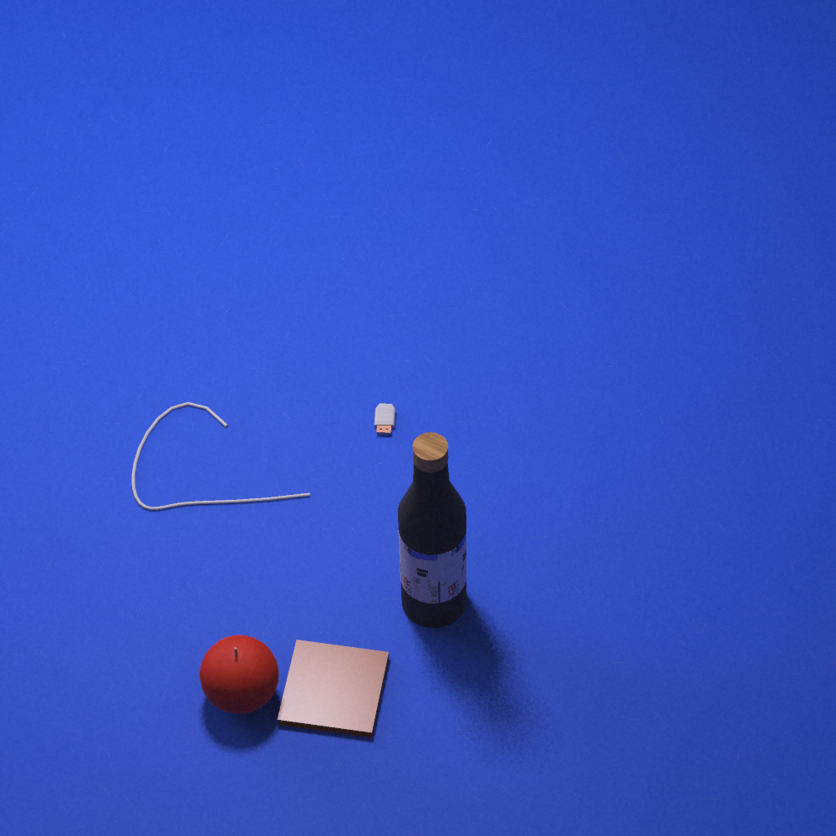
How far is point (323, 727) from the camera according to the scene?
2.024 metres

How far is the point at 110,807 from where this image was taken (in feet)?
6.512

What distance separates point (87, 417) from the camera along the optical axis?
7.404 ft

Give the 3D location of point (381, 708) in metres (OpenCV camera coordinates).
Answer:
(-0.032, 0.259, 2.042)

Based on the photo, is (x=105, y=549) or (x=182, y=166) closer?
(x=105, y=549)

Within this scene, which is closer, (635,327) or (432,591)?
(432,591)

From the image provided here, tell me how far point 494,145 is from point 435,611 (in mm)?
626

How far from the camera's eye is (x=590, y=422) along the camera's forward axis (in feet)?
7.351

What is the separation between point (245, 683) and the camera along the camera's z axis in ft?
6.548

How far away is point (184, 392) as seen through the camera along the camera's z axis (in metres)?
2.274

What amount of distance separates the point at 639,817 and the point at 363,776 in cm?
24.2

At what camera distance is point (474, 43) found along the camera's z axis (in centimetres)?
258.5

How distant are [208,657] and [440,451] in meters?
0.285

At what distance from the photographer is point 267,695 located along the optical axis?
201.2 cm

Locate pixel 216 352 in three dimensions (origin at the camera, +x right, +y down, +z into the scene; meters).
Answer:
(-0.203, -0.066, 2.306)

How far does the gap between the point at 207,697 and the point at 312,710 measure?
0.093 metres

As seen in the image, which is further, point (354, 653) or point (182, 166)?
point (182, 166)

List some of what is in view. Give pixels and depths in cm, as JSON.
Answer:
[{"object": "tile", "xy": [333, 688], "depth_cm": 204.6}]
